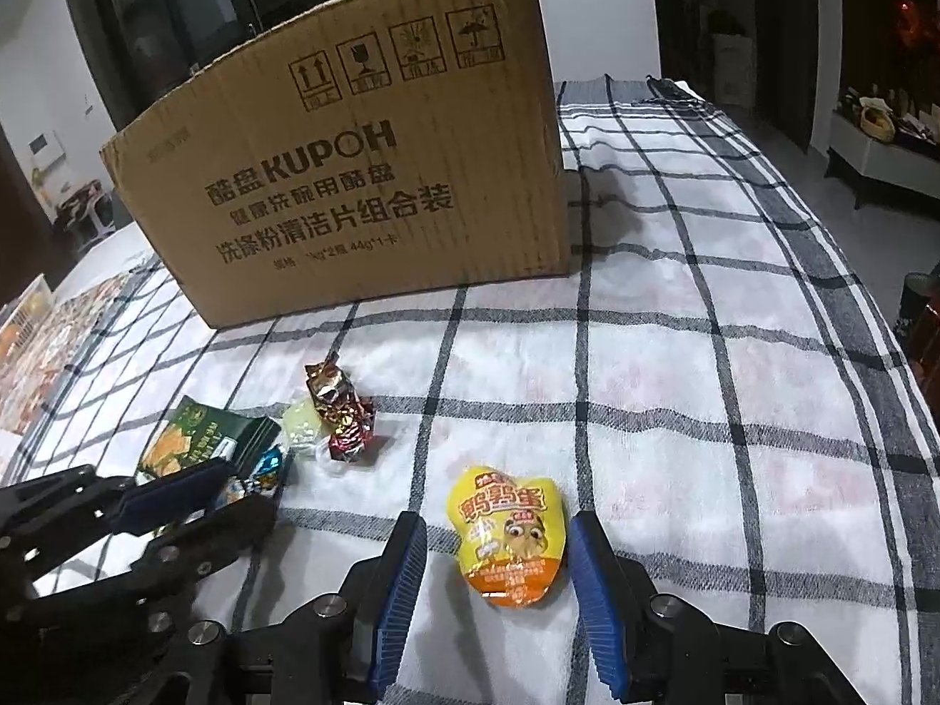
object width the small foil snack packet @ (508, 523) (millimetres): 32
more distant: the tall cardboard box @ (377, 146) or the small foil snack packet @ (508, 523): tall cardboard box
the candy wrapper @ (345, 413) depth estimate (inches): 6
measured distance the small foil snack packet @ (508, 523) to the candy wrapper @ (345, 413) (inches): 3
